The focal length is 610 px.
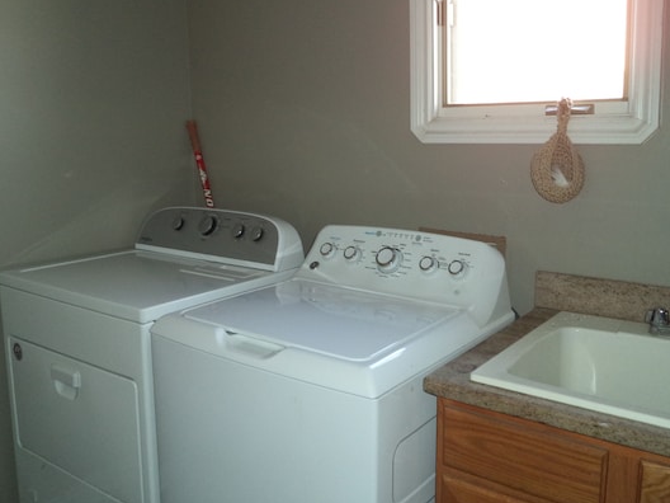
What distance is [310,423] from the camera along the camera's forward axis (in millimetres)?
1166

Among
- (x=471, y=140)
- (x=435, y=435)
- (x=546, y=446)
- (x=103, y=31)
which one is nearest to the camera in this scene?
(x=546, y=446)

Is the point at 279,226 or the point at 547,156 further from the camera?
the point at 279,226

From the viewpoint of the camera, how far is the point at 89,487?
5.55 feet

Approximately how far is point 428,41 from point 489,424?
1111 mm

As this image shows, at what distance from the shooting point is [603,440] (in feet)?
3.30

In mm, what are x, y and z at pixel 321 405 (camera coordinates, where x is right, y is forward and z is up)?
(-24, 1145, -286)

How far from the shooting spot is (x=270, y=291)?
1.69 meters

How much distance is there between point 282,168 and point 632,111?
1.18 metres

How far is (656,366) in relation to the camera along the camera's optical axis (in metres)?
1.36

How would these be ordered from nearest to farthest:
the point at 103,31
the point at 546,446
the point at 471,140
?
the point at 546,446, the point at 471,140, the point at 103,31

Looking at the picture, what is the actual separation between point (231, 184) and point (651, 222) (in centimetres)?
148

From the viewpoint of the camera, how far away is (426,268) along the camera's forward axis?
1.57 meters

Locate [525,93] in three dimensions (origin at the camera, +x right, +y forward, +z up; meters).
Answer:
(0.54, 1.68, 0.44)

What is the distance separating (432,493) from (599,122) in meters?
0.96

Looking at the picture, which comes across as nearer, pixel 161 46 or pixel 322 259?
pixel 322 259

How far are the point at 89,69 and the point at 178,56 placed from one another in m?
0.39

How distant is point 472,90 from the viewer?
1.78 metres

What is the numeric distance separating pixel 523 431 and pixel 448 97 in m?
1.05

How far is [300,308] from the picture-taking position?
152cm

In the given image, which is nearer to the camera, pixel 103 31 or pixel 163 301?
pixel 163 301

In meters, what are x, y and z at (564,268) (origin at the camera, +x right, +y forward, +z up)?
(0.61, 1.60, -0.05)

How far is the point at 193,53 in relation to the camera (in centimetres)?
239
